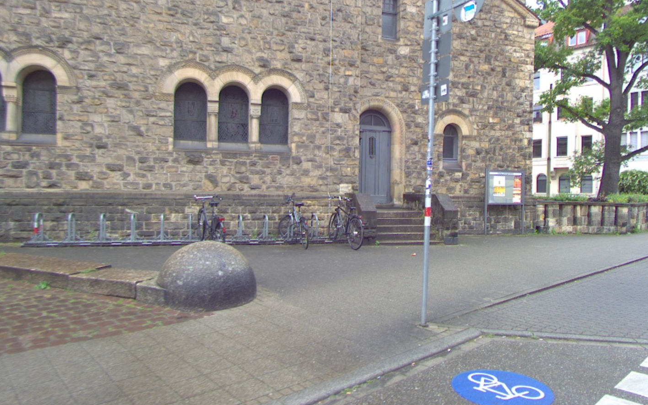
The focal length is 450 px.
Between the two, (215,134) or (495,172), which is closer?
(215,134)

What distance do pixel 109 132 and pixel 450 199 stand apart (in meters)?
8.39

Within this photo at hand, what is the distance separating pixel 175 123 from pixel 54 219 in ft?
11.0

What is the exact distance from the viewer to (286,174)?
11490mm

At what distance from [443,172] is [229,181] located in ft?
21.8

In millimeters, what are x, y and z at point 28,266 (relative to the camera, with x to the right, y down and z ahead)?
(-4022, 846, 6214)

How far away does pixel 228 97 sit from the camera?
1141 centimetres

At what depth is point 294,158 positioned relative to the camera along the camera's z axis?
1152 cm

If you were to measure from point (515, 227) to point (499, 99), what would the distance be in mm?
3973

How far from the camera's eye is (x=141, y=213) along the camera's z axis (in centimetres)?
1041

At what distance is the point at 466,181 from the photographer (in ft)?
46.7

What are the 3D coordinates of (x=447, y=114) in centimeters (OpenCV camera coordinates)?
(382, -263, 1400)

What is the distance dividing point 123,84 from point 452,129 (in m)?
9.55

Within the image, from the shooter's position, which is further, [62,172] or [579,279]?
[62,172]

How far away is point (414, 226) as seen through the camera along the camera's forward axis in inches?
465

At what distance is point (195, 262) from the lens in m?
5.56

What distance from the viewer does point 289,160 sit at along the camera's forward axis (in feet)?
37.6

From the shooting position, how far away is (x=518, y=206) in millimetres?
14730

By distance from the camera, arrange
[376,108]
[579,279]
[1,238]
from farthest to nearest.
[376,108] > [1,238] > [579,279]

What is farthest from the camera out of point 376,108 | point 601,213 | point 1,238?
point 601,213

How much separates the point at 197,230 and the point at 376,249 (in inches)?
163

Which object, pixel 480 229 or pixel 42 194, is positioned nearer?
pixel 42 194

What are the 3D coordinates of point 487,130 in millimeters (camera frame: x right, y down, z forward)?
(5187, -2199, 14417)
